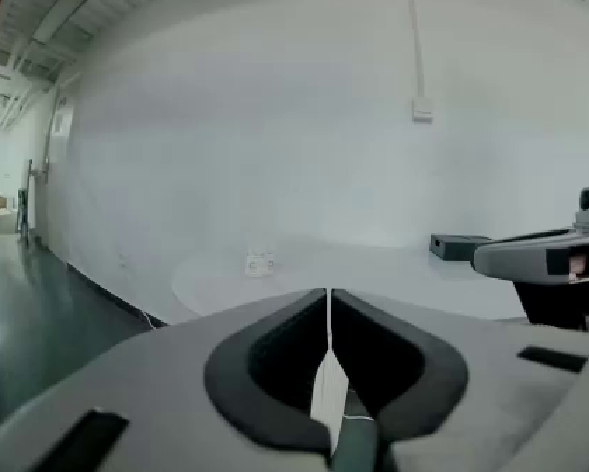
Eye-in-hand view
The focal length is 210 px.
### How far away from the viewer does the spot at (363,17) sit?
64.4 cm.

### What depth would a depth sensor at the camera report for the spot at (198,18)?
90.8 cm.

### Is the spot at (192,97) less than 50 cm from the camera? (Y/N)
N.

